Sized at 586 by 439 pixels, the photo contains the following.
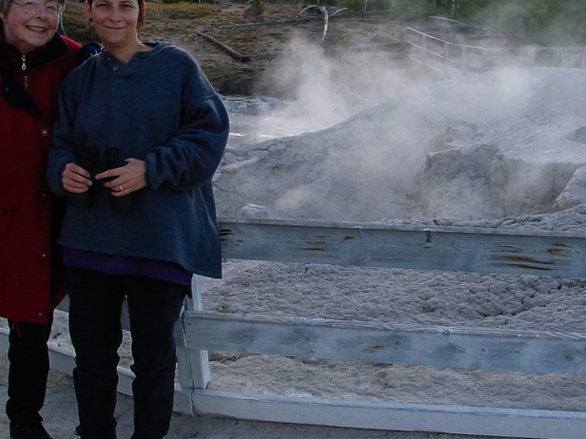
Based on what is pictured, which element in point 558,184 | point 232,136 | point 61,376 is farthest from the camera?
point 232,136

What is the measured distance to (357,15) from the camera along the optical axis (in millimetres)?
27164

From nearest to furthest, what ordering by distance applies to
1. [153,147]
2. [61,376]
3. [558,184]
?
[153,147]
[61,376]
[558,184]

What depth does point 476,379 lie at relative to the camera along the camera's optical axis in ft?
11.9

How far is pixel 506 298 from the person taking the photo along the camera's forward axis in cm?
461

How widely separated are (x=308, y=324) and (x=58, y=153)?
1231 mm

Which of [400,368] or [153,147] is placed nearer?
[153,147]

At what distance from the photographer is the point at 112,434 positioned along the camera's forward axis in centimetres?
281

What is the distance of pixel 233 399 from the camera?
3056 millimetres

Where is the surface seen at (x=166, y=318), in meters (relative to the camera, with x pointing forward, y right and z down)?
(2.51, -0.46, 0.36)

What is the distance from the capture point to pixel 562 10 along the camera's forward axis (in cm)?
2222

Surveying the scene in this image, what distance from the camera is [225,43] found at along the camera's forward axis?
2477cm

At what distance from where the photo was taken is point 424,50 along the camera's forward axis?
17.0 m

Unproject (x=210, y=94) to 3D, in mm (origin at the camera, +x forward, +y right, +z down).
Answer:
(2434, -294, -447)

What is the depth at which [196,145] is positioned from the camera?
7.55 ft

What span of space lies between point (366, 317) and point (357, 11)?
24716 millimetres

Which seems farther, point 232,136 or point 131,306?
point 232,136

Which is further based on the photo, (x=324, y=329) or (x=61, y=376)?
(x=61, y=376)

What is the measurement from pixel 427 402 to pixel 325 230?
39.7 inches

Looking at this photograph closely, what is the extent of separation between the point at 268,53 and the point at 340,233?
21.5 m

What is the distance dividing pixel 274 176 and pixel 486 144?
2.96 metres

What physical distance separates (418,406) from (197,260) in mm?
1203

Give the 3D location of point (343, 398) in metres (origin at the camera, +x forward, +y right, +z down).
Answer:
(3.34, 0.24, 0.86)
